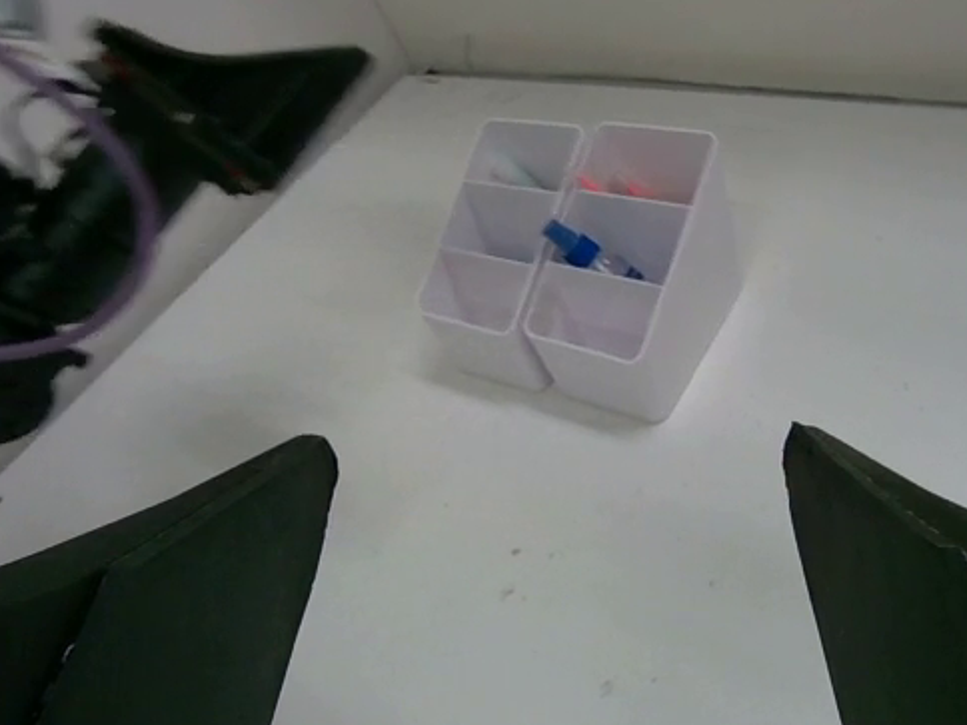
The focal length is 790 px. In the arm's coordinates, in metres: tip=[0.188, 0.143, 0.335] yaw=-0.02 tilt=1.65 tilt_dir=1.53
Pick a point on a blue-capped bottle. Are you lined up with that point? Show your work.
Blue-capped bottle: at (578, 250)
Where the gripper would land if lowered vertically: below the picture
Offset right in the picture ≈ -0.063 m
Offset up in the picture ≈ 0.327 m
Picture right, in the arm's axes = (cos(yaw), sin(yaw)) = (cos(-0.02), sin(-0.02)) = (1.000, -0.020)
Picture up, in the arm's axes = (-sin(yaw), cos(yaw)) = (0.020, 1.000)
Move = offset right * picture right + offset up * picture up = -0.063 * (1.000, -0.020) + 0.327 * (0.020, 1.000) = (-0.056, 0.328) m
Target = tip + move = (0.188, 0.143) + (-0.056, 0.328) = (0.132, 0.471) m
Length of the move = sqrt((-0.056)^2 + 0.328^2) = 0.333 m
Lined up (within 0.02 m)? 0.333 >= 0.02, so no
